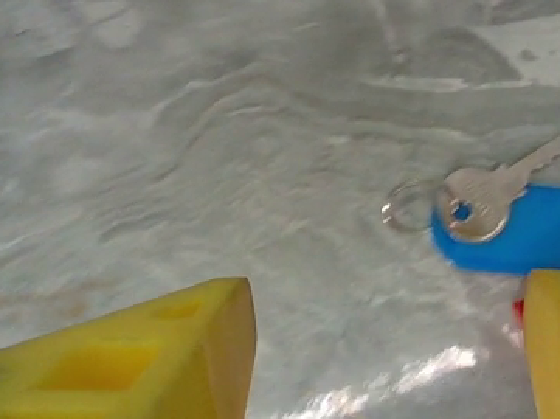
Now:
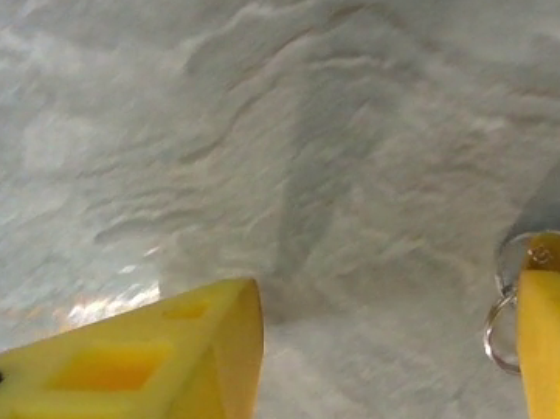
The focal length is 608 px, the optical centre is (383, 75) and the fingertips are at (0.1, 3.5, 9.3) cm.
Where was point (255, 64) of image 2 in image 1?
[196, 116]
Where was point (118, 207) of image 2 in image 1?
[114, 215]
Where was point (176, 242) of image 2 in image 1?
[150, 236]
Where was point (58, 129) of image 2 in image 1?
[78, 167]
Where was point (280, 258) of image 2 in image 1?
[216, 241]
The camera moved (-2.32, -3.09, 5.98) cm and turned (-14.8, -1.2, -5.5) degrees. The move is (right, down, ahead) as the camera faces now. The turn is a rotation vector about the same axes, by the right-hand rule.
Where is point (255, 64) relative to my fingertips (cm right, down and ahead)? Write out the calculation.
Same point in image 1: (196, 116)
Lens distortion: small
Corrected for the turn = (196, 116) rotated by (14.8, 1.2, 5.5) degrees = (211, -60)
Shift in y = -60 − 64 = -124 px
Pixels from centre = -60 − 75 = -135 px
Depth = (focal length × move down − pixels from centre × move ahead) ÷ shift = (608 × (-3.09) − (-135) × 5.98) ÷ (-124) = (-1878.72 − (-807.3)) ÷ (-124) = -1071.42 ÷ (-124) = 8.6 cm
Right of the camera = (x − centre x) × depth ÷ focal length = (255 − 383) × 8.6 ÷ 608 = -1.8 cm
Down from the camera = (y − centre y) × depth ÷ focal length = (64 − 75) × 8.6 ÷ 608 = -0.2 cm
From the fingertips = (right, down, depth) − fingertips = (-1.8, -0.2, 8.6) − (0.1, 3.5, 9.3) = (-1.9, -3.7, -0.7) cm
Would closing now pinch that exact spot? no
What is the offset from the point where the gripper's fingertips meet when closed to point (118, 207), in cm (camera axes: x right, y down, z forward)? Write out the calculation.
Same point in image 1: (114, 215)
Lens distortion: small
Corrected for the turn = (114, 215) rotated by (14.8, 1.2, 5.5) degrees = (130, 30)
Shift in y = 30 − 207 = -177 px
Pixels from centre = 30 − 75 = -45 px
Depth = (focal length × move down − pixels from centre × move ahead) ÷ shift = (608 × (-3.09) − (-45) × 5.98) ÷ (-177) = (-1878.72 − (-269.1)) ÷ (-177) = -1609.62 ÷ (-177) = 9.1 cm
Right of the camera = (x − centre x) × depth ÷ focal length = (118 − 383) × 9.1 ÷ 608 = -4.0 cm
Down from the camera = (y − centre y) × depth ÷ focal length = (207 − 75) × 9.1 ÷ 608 = 2.0 cm
From the fingertips = (right, down, depth) − fingertips = (-4.0, 2.0, 9.1) − (0.1, 3.5, 9.3) = (-4.1, -1.5, -0.2) cm
Would closing now pinch that exact spot? maybe
